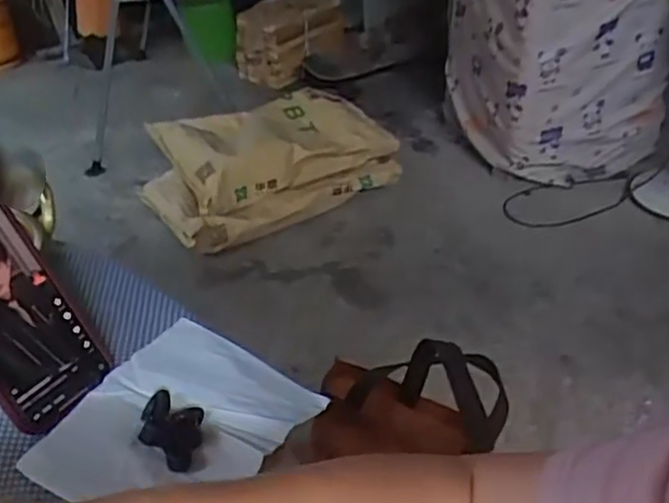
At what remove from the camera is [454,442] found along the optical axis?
2.597 ft

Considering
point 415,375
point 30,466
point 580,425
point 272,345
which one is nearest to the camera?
point 30,466

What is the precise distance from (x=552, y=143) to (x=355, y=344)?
44.16 inches

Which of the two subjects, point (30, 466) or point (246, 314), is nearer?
point (30, 466)

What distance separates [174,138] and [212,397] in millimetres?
1976

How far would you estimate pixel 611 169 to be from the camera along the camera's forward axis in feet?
8.365

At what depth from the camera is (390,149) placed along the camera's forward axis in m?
2.449

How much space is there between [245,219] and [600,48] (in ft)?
4.143

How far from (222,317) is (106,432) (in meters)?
1.307

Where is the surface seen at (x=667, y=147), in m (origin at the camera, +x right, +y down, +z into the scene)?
(1.091, -0.340, 2.386)

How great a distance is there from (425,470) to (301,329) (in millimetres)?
1391

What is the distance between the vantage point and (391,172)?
238.1cm

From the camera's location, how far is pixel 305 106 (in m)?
2.589

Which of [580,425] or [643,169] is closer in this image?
[580,425]

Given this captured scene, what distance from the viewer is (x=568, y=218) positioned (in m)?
2.287

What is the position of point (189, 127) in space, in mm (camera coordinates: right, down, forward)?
(-494, -422, 2345)

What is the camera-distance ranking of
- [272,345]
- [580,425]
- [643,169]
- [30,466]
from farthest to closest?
[643,169] → [272,345] → [580,425] → [30,466]

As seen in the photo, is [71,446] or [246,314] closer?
[71,446]

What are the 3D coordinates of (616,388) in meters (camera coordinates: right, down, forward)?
(0.636, 0.311, 1.607)

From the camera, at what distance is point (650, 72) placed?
246.0cm

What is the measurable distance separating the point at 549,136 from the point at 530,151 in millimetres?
87

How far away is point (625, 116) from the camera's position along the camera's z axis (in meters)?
2.484

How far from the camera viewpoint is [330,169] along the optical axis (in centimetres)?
231.6
